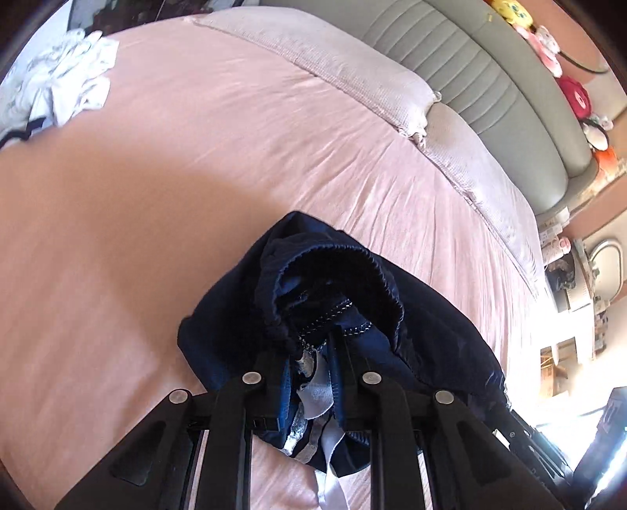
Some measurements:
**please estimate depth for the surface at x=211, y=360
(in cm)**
The camera is 12.2 cm from the surface at x=211, y=360.

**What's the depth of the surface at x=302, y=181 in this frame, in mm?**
The depth is 233 mm.

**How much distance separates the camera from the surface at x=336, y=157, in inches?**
Roughly 10.9 in.

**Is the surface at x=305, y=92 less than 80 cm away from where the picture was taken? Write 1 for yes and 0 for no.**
1

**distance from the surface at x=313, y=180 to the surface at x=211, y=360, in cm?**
My estimate is 19.5 cm.

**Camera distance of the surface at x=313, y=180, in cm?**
The depth is 24.0 cm.

